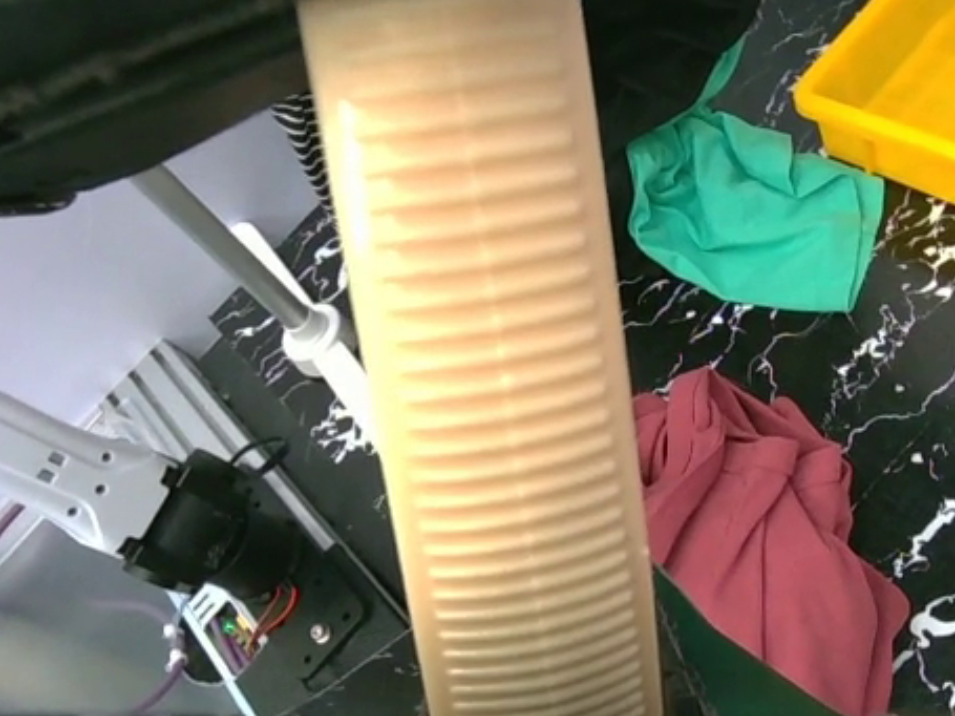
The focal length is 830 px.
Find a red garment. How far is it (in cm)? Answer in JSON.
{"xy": [744, 481], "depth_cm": 46.0}
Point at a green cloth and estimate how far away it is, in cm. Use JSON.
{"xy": [756, 221], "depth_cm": 57.4}
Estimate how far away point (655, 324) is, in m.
0.594
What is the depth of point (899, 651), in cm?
44.7
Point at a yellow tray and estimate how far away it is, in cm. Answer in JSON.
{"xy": [911, 99], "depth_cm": 59.0}
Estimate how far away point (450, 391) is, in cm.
7.2
